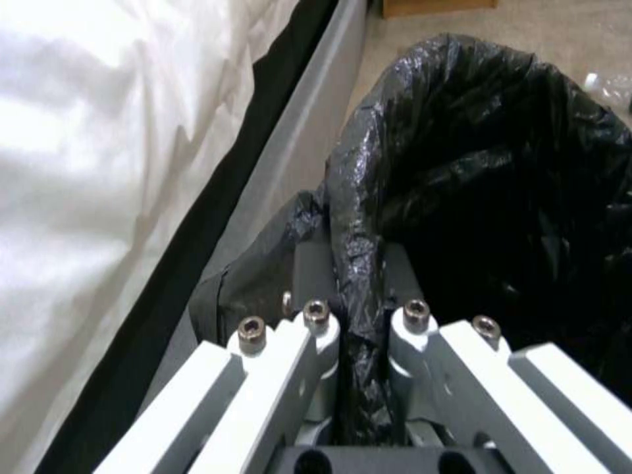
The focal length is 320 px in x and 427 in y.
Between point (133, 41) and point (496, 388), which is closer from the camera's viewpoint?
point (496, 388)

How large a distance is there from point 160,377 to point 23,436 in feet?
0.549

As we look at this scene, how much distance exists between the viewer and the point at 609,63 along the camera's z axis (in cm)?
84.4

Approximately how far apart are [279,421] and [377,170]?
7.8 cm

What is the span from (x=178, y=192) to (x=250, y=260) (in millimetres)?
200

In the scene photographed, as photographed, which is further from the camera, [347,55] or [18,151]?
[347,55]

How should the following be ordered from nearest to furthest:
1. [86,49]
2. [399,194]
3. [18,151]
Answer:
1. [399,194]
2. [18,151]
3. [86,49]

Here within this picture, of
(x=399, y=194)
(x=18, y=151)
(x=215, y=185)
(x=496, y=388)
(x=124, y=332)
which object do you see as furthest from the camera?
(x=215, y=185)

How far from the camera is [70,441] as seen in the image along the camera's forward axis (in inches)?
10.83

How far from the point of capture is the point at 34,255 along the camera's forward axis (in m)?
0.199

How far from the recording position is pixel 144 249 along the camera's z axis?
28.8 cm

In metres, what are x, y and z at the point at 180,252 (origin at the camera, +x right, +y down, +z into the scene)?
(-0.164, 0.015, 0.393)

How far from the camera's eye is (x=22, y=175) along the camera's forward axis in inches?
7.52

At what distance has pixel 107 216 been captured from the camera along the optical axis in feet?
0.791

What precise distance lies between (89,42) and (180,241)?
20.0cm

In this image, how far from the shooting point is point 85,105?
0.221 metres

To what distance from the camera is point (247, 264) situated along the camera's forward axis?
153 millimetres

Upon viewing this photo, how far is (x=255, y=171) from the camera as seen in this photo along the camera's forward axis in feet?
1.777

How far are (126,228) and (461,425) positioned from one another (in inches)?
10.31

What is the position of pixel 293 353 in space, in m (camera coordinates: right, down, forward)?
(-0.005, 0.022, 0.080)

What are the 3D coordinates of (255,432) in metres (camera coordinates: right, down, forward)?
(-0.012, 0.029, 0.063)

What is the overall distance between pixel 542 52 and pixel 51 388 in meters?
1.196

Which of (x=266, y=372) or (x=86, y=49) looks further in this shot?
(x=86, y=49)
